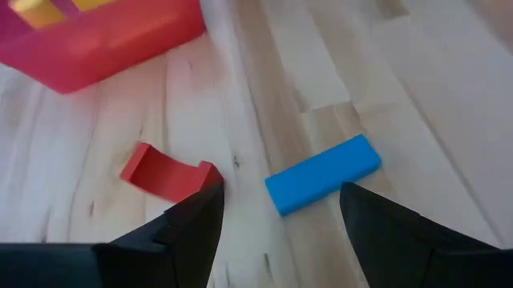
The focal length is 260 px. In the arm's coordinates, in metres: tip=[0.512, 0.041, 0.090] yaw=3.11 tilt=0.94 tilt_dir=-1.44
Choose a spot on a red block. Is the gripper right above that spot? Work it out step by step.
Red block: pixel (168, 178)
Going straight down, the gripper lands at: (299, 235)
Offset right in the image: about -0.089 m
Offset up in the image: about 0.040 m
Image right, in the arm's axes = (cos(yaw), sin(yaw)) = (cos(3.11), sin(3.11)) = (-1.000, 0.032)
Image up, in the arm's axes = (-sin(yaw), cos(yaw)) = (-0.032, -1.000)
Move = offset right * image right + offset up * image up = -0.089 * (-1.000, 0.032) + 0.040 * (-0.032, -1.000) = (0.088, -0.043) m
Target = tip + move = (0.512, 0.041) + (0.088, -0.043) = (0.600, -0.002) m
Distance to move = sqrt(0.088^2 + (-0.043)^2) = 0.098 m
Lined up (within 0.02 m)? 0.098 >= 0.02, so no
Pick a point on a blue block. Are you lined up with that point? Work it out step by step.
Blue block: pixel (303, 183)
Going straight down, the gripper lands at: (299, 235)
Offset right in the image: about 0.007 m
Offset up in the image: about 0.028 m
Image right, in the arm's axes = (cos(yaw), sin(yaw)) = (cos(3.11), sin(3.11)) = (-1.000, 0.032)
Image up, in the arm's axes = (-sin(yaw), cos(yaw)) = (-0.032, -1.000)
Move = offset right * image right + offset up * image up = 0.007 * (-1.000, 0.032) + 0.028 * (-0.032, -1.000) = (-0.008, -0.028) m
Target = tip + move = (0.512, 0.041) + (-0.008, -0.028) = (0.504, 0.013) m
Distance to move = sqrt((-0.008)^2 + (-0.028)^2) = 0.029 m
Lined up (within 0.02 m)? 0.029 >= 0.02, so no
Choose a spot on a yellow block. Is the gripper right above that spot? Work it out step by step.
Yellow block: pixel (40, 13)
Going straight down, the gripper lands at: (299, 235)
Offset right in the image: about -0.215 m
Offset up in the image: about 0.191 m
Image right, in the arm's axes = (cos(yaw), sin(yaw)) = (cos(3.11), sin(3.11)) = (-1.000, 0.032)
Image up, in the arm's axes = (-sin(yaw), cos(yaw)) = (-0.032, -1.000)
Move = offset right * image right + offset up * image up = -0.215 * (-1.000, 0.032) + 0.191 * (-0.032, -1.000) = (0.209, -0.198) m
Target = tip + move = (0.512, 0.041) + (0.209, -0.198) = (0.721, -0.157) m
Distance to move = sqrt(0.209^2 + (-0.198)^2) = 0.288 m
Lined up (within 0.02 m)? 0.288 >= 0.02, so no
